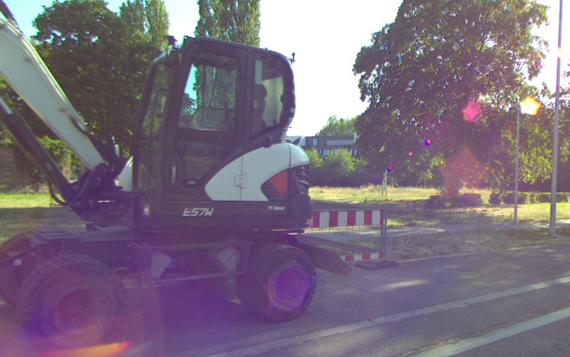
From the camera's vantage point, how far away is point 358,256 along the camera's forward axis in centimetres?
902

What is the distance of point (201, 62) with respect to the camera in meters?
5.19

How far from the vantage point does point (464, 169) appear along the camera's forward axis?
90.6ft

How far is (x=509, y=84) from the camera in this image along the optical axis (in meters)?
30.4

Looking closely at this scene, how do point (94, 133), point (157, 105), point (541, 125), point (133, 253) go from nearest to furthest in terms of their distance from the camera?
1. point (157, 105)
2. point (133, 253)
3. point (94, 133)
4. point (541, 125)

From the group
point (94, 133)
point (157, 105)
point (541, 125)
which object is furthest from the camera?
point (541, 125)

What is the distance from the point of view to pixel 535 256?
34.8 ft

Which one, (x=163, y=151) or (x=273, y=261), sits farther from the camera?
(x=273, y=261)

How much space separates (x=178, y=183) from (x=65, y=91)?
1430 millimetres

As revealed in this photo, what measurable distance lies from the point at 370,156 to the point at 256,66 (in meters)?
27.0

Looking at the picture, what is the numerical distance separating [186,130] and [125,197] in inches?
43.3

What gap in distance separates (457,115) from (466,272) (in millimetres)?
21437

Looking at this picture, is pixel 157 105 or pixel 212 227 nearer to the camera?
pixel 157 105

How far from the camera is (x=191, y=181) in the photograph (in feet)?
17.3

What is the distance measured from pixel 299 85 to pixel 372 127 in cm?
2890

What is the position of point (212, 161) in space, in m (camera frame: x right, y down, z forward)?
(-0.72, -0.16, 5.35)

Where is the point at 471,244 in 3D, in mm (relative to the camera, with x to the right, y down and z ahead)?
(4480, 1518, 12026)

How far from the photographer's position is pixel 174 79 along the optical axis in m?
5.06

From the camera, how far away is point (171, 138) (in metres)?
5.11

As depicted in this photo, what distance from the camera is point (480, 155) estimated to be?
26.9 m

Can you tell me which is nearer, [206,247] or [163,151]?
[163,151]

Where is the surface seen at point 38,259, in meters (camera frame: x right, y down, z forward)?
(-2.28, 0.73, 5.13)

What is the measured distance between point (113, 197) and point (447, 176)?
2528 centimetres
